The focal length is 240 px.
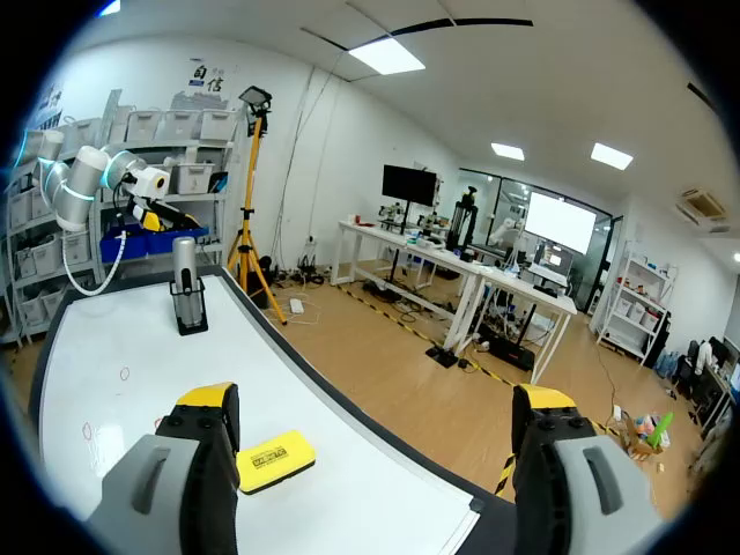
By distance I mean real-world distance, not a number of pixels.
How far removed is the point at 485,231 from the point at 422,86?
3.87 meters

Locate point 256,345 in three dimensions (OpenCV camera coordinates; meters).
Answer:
(-0.240, 0.124, 0.435)

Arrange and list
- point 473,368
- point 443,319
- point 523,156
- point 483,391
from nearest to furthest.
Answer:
point 483,391 < point 473,368 < point 443,319 < point 523,156

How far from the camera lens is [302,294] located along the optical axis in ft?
7.92

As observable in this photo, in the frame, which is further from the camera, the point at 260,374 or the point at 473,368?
the point at 473,368

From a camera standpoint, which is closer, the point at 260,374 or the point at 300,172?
the point at 260,374

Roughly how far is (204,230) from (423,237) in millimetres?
1858

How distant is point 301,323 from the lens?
6.354 feet

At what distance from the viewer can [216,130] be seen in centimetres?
121.7

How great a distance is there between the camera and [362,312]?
2341 mm

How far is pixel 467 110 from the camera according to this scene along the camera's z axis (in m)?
2.68

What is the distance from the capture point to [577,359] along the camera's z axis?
202.3cm

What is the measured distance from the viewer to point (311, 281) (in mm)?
2778

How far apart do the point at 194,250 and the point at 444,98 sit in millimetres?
3532

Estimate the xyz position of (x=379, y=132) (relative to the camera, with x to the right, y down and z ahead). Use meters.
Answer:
(0.057, -2.276, 3.189)

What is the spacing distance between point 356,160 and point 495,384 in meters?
3.13

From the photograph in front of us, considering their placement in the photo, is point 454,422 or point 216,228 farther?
point 216,228

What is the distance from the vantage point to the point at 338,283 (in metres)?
2.87

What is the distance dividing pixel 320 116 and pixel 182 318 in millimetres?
2923

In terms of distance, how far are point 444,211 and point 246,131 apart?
4.58 m

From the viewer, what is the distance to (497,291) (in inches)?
103.92

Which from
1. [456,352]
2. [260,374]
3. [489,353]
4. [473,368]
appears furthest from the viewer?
[489,353]

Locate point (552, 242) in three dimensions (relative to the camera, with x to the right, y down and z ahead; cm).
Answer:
(148.6, -34.4, 164.9)
